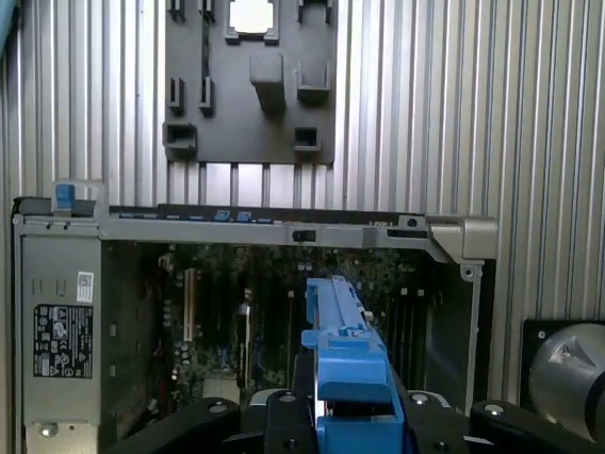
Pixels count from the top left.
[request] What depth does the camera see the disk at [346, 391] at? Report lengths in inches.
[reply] Approx. 4.4 inches.
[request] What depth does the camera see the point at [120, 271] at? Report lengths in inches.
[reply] Approx. 15.9 inches.
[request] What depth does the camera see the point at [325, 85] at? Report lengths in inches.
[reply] Approx. 19.6 inches.
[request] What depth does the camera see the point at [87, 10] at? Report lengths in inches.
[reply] Approx. 20.4 inches.
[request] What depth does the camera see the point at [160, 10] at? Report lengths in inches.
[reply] Approx. 20.5 inches.
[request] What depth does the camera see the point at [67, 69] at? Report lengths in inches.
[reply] Approx. 20.3 inches.
